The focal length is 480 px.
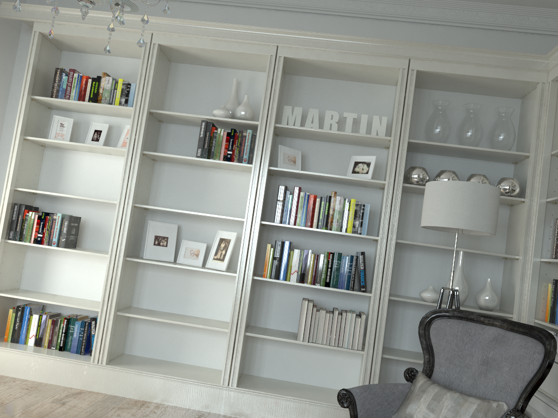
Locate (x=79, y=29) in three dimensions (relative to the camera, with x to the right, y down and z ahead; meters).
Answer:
(-1.55, -1.40, 3.76)

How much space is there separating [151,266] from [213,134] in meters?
1.20

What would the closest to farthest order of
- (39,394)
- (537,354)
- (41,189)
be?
(537,354)
(39,394)
(41,189)

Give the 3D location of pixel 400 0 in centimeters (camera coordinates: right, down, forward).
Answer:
(98, -167, 388)

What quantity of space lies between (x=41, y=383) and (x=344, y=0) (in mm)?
3761

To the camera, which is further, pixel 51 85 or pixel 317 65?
pixel 51 85

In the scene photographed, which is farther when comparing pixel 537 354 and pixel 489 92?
pixel 489 92

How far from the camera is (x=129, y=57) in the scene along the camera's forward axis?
4.10 m

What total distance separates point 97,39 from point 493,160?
3.22 m

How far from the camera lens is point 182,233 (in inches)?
155

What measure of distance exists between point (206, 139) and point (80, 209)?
1.28 m

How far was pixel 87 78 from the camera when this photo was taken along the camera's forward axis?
12.8 ft

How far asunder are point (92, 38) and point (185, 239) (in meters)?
1.73

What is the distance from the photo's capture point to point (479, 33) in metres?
3.86

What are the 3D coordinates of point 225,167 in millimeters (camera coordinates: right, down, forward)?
(-427, -327, 3846)

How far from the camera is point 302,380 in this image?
148 inches

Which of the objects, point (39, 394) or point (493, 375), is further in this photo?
point (39, 394)

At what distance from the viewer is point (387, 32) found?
12.9 feet

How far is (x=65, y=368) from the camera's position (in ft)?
11.6

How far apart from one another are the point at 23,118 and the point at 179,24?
141cm

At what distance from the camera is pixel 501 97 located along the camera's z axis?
3.80m

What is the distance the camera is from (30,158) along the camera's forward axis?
12.9ft

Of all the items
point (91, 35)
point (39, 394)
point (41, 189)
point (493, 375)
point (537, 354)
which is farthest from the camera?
point (41, 189)
